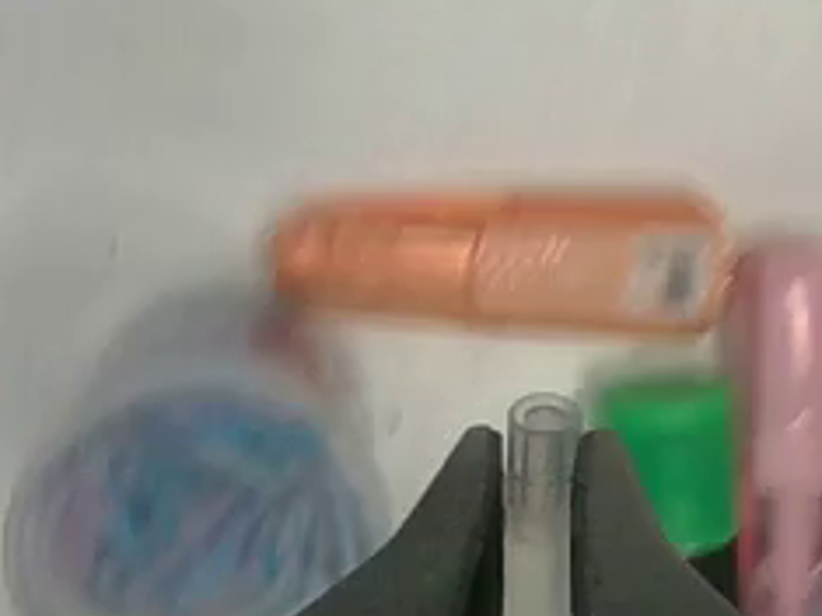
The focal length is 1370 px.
Q1. the orange highlighter at (x=634, y=264) broader than 1.4cm
Reply YES or NO.
A1. YES

Q2. Determine the length of the orange highlighter at (x=634, y=264). A rough figure will do.
A2. My estimate is 8cm.

Q3. camera to the green highlighter at (x=673, y=421) distance pls
A rough figure will do.
A3. About 26cm.

